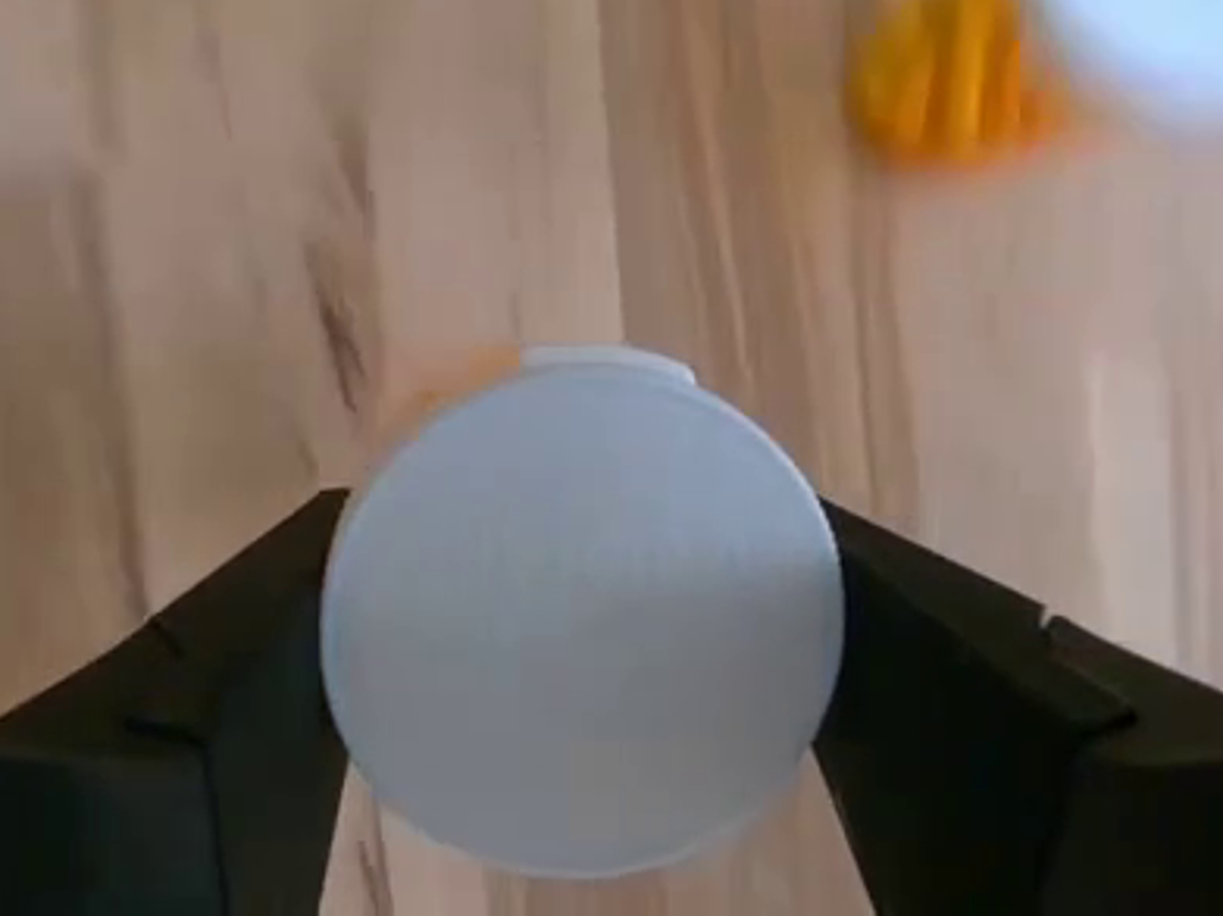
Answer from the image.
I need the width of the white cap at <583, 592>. 4.4 cm
